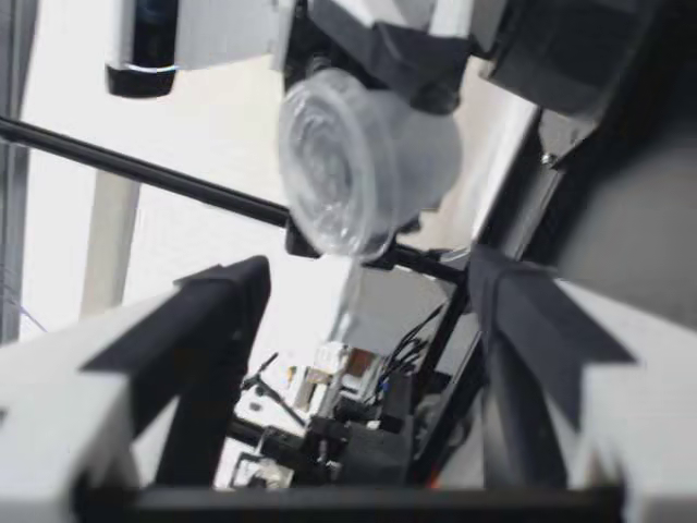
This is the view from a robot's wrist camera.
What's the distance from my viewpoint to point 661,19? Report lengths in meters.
The camera is 0.431 meters from point 661,19.
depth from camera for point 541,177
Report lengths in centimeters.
67.6 centimeters or so.
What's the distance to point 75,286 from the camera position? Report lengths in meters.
That's 2.818 meters.
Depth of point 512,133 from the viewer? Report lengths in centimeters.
Somewhere near 82.8 centimeters.
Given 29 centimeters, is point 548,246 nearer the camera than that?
no
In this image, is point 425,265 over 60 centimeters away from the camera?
yes
